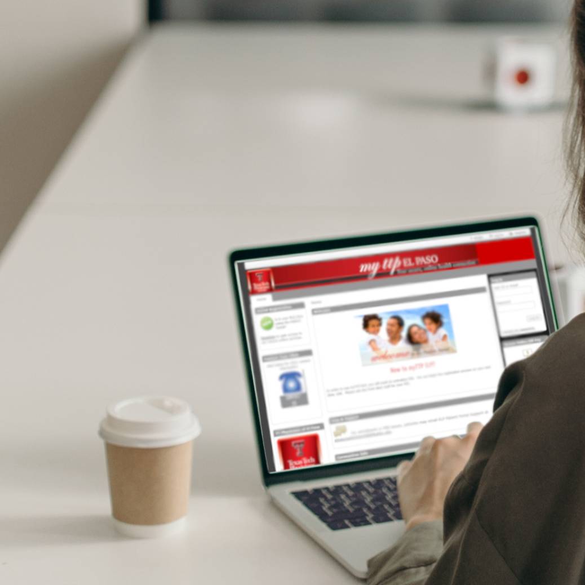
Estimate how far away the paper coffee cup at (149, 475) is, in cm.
243.8
